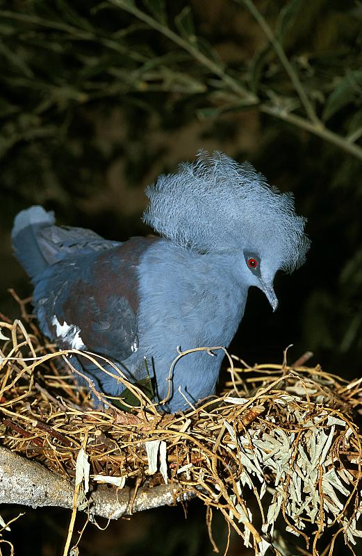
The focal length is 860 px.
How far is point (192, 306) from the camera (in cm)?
122.4
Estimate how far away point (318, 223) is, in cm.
180.9
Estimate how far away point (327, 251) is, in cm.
182.9
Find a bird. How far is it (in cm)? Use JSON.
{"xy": [164, 277], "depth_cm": 124.7}
